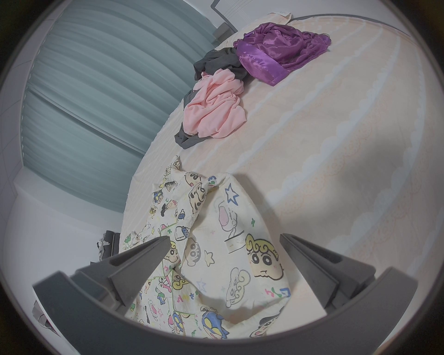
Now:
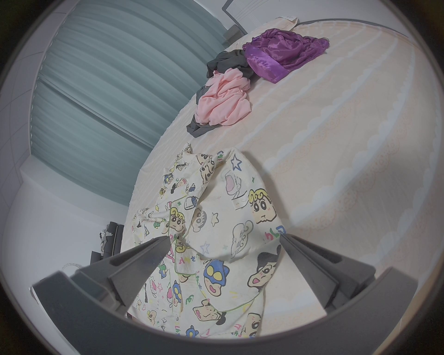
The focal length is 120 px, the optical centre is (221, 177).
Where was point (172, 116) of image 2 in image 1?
[162, 120]
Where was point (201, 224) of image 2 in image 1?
[196, 258]
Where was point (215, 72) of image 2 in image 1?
[203, 74]
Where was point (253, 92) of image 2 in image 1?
[248, 95]
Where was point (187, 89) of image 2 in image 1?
[177, 91]
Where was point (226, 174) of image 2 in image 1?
[219, 204]
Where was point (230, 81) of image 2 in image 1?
[220, 85]
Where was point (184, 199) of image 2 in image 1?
[174, 227]
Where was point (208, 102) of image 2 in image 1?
[196, 111]
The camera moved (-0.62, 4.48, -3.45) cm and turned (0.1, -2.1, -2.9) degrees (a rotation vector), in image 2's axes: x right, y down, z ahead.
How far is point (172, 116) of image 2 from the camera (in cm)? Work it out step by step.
Same point in image 1: (162, 120)
Lens distortion: too large to triangulate
Estimated depth ≈ 131.6 cm
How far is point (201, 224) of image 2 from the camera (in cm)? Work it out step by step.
Same point in image 1: (196, 258)
Lens distortion: too large to triangulate
Estimated depth ≈ 20.1 cm
